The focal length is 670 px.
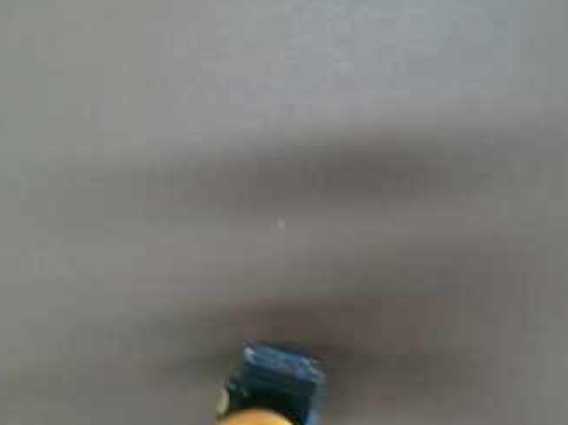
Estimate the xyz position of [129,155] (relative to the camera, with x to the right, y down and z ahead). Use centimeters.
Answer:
(-7.0, -2.6, 30.8)

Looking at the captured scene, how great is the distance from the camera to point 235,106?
300mm

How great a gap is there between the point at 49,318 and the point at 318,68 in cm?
17.3

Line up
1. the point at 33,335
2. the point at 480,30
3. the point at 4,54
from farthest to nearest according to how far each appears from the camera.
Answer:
1. the point at 33,335
2. the point at 4,54
3. the point at 480,30

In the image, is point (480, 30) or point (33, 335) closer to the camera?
point (480, 30)

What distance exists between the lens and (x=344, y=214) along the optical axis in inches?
11.93

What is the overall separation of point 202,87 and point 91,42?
0.053 meters

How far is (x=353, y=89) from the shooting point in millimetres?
293

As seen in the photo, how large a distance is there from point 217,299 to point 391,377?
0.089 metres

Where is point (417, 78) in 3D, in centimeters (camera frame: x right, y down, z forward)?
(5.8, -5.8, 29.0)

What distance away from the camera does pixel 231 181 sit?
1.002 feet

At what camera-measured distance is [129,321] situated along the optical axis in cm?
32.1

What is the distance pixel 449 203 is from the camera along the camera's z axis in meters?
0.298

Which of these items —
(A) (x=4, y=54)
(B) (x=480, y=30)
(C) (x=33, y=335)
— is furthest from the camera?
(C) (x=33, y=335)

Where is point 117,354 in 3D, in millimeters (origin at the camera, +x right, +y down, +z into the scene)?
(-79, 68, 324)

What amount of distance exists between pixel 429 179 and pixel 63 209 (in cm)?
16.8

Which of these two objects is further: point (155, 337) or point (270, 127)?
point (155, 337)

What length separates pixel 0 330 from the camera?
328 millimetres

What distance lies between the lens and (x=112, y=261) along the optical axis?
1.040 feet

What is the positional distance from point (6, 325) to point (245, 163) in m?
0.141

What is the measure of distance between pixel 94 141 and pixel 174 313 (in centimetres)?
8.7

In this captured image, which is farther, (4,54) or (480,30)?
(4,54)

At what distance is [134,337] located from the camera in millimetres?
322
